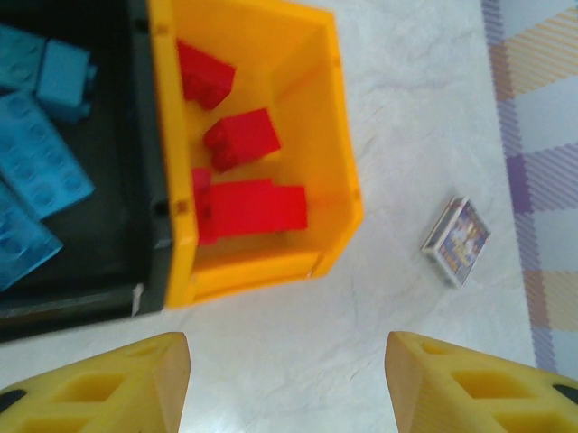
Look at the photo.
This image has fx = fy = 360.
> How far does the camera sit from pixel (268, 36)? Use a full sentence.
In this image, the depth of pixel (268, 36) is roughly 239 millimeters.
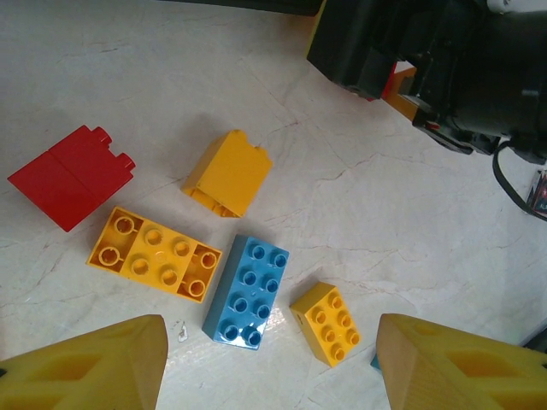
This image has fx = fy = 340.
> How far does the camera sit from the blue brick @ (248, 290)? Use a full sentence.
In this image, the depth of the blue brick @ (248, 290) is roughly 201 millimeters.
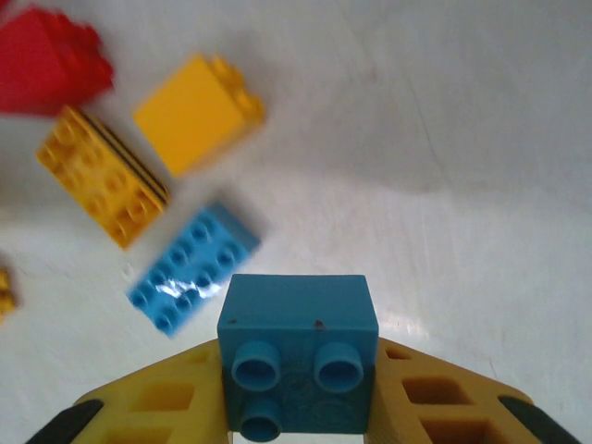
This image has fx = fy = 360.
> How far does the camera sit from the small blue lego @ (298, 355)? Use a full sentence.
In this image, the depth of the small blue lego @ (298, 355) is roughly 74 millimeters.
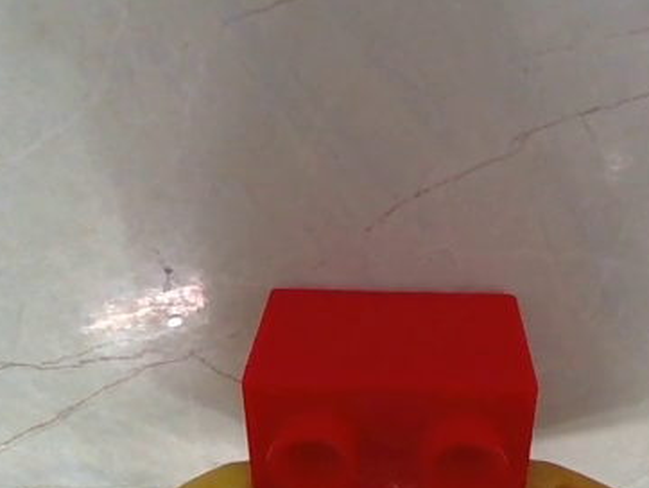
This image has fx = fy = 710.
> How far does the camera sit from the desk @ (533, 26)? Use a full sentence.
In this image, the depth of the desk @ (533, 26) is roughly 75 millimeters.
